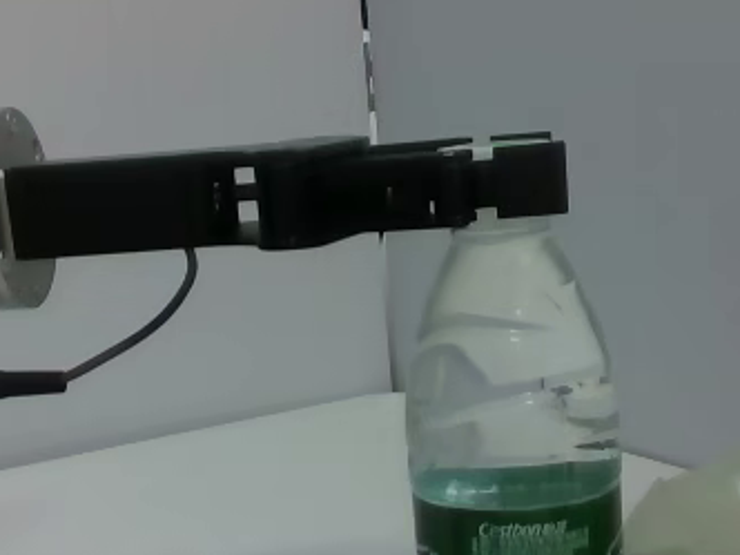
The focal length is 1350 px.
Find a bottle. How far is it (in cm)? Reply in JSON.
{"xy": [511, 406], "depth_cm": 35.4}
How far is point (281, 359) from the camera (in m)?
0.857
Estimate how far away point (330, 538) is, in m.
0.607
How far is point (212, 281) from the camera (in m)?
0.827
